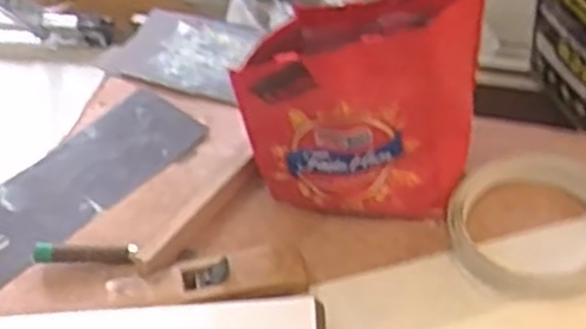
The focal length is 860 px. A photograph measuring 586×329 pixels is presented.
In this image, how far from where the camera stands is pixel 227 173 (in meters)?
1.090

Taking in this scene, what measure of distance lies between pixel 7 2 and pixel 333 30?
107.9 cm

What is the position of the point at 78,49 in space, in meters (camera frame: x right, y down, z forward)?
(-0.487, -0.262, 1.954)

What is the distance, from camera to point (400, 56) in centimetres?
93.8

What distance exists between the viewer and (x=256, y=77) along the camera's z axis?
0.921m

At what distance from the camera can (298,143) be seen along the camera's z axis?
100.7 centimetres

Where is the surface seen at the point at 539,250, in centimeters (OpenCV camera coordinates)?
(28.5, 9.9, 99.8)

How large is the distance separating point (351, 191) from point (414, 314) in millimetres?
171

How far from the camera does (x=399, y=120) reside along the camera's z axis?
3.252 ft

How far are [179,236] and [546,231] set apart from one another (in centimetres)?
45.5

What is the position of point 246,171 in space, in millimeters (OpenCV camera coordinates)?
(-60, 8, 1110)

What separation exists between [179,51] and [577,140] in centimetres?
60.9

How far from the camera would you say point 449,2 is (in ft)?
3.075

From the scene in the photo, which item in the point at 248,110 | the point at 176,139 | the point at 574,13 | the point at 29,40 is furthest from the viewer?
the point at 29,40

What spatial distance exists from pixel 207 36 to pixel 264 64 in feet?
1.601

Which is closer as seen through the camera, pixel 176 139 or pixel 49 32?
pixel 176 139

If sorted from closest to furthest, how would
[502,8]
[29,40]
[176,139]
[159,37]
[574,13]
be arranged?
[574,13], [176,139], [159,37], [502,8], [29,40]

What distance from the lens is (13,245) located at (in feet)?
3.644

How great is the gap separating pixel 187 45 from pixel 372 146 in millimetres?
479

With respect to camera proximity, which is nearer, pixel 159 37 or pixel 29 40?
pixel 159 37

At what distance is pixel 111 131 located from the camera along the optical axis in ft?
4.023

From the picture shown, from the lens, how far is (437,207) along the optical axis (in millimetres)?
1061
